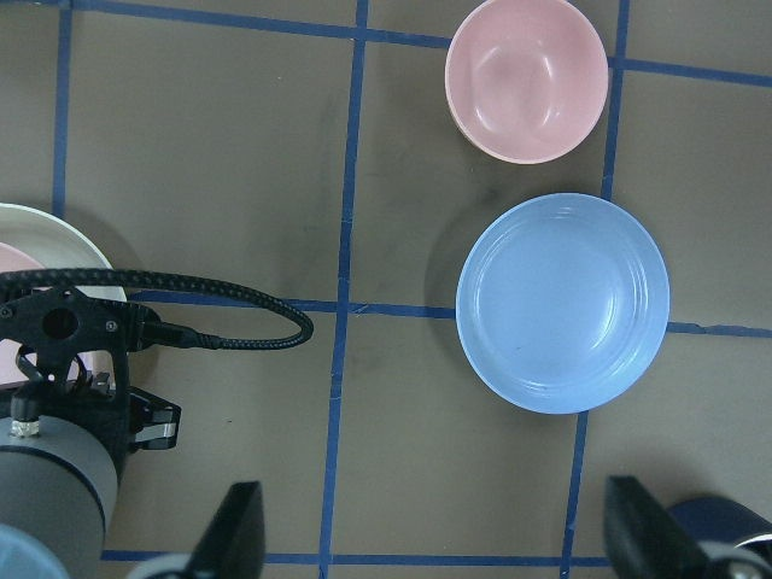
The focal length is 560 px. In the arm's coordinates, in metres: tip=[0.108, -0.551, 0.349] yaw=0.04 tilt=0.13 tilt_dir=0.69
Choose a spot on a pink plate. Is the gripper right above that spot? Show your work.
Pink plate: at (526, 66)
Spot straight below the gripper: (363, 340)
Error right in the picture ≈ 0.149 m
Error up in the picture ≈ 0.242 m
Picture right, in the arm's axes = (cos(yaw), sin(yaw)) = (cos(0.04), sin(0.04)) = (0.999, 0.040)
Picture up, in the arm's axes = (-sin(yaw), cos(yaw)) = (-0.040, 0.999)
Move = error right * picture right + error up * picture up = 0.149 * (0.999, 0.040) + 0.242 * (-0.040, 0.999) = (0.139, 0.248) m
Goal = tip + move = (0.108, -0.551) + (0.139, 0.248) = (0.247, -0.303) m
Length of the move = sqrt(0.139^2 + 0.248^2) = 0.284 m
Lined up (within 0.02 m)? 0.284 >= 0.02, so no
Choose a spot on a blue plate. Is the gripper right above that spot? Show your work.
Blue plate: at (563, 294)
Spot straight below the gripper: (363, 340)
Error right in the picture ≈ 0.189 m
Error up in the picture ≈ 0.037 m
Picture right, in the arm's axes = (cos(yaw), sin(yaw)) = (cos(0.04), sin(0.04)) = (0.999, 0.040)
Picture up, in the arm's axes = (-sin(yaw), cos(yaw)) = (-0.040, 0.999)
Move = error right * picture right + error up * picture up = 0.189 * (0.999, 0.040) + 0.037 * (-0.040, 0.999) = (0.187, 0.045) m
Goal = tip + move = (0.108, -0.551) + (0.187, 0.045) = (0.295, -0.506) m
Length of the move = sqrt(0.187^2 + 0.045^2) = 0.192 m
Lined up (within 0.02 m)? 0.192 >= 0.02, so no
